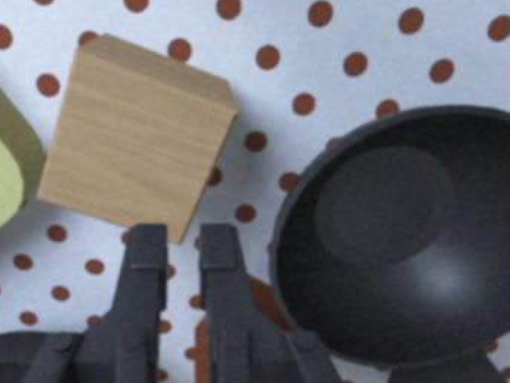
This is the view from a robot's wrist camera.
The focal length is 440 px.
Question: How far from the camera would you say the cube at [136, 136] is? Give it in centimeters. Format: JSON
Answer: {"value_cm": 14.6}

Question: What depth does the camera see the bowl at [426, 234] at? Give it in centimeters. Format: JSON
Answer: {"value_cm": 24.1}

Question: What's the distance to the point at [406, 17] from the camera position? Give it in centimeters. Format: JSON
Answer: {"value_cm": 19.7}

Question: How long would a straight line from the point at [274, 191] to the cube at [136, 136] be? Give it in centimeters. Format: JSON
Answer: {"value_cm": 9.4}

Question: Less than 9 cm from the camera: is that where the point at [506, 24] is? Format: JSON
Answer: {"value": false}

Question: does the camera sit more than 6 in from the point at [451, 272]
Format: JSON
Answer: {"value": true}

